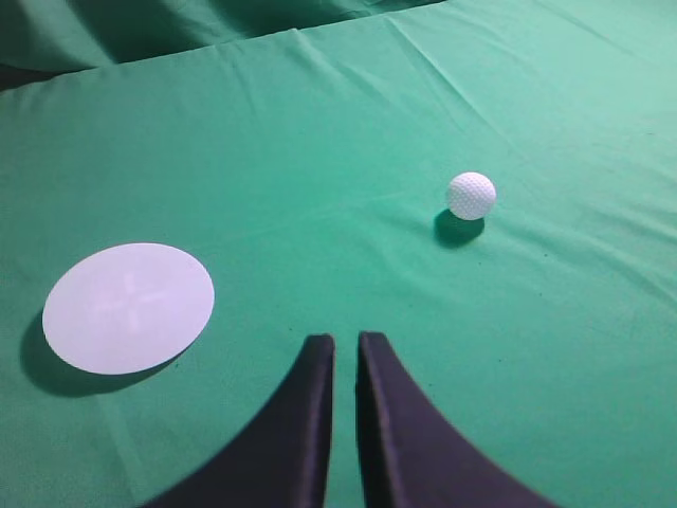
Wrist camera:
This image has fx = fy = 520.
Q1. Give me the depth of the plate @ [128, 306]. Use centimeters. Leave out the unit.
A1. 39.1

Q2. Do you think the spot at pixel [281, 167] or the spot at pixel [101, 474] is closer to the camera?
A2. spot at pixel [101, 474]

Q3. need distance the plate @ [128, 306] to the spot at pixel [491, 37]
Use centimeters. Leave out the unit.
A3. 54.3

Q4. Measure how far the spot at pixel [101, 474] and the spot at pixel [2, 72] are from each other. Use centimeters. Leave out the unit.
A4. 53.5

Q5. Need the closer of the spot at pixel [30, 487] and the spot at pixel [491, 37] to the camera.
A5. spot at pixel [30, 487]

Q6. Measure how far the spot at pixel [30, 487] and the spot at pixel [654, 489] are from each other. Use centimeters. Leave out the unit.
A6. 36.1

